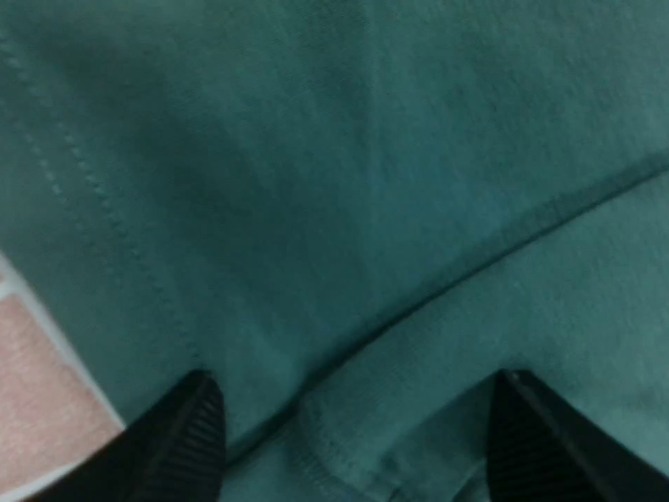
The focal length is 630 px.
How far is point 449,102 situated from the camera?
101 mm

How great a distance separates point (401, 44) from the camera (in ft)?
0.32

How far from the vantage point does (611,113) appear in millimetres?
100

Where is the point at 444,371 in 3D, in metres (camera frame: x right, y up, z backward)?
(0.019, -0.021, -0.111)

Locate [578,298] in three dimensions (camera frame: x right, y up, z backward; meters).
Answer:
(0.042, -0.008, -0.107)

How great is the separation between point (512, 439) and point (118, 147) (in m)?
0.08

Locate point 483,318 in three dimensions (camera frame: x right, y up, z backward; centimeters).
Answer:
(2.6, -1.2, -10.9)

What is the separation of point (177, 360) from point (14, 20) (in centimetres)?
5.9

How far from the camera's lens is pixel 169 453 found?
0.09 meters

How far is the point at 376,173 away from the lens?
103mm

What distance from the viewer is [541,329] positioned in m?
0.11

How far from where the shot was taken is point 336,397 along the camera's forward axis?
11.3 centimetres

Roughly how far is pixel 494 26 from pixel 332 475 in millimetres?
81

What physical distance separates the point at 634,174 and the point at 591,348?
31 millimetres

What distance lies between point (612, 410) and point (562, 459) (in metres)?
0.04

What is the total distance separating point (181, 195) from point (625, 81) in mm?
73

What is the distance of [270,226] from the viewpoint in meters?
0.11

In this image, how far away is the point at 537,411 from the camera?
96 mm
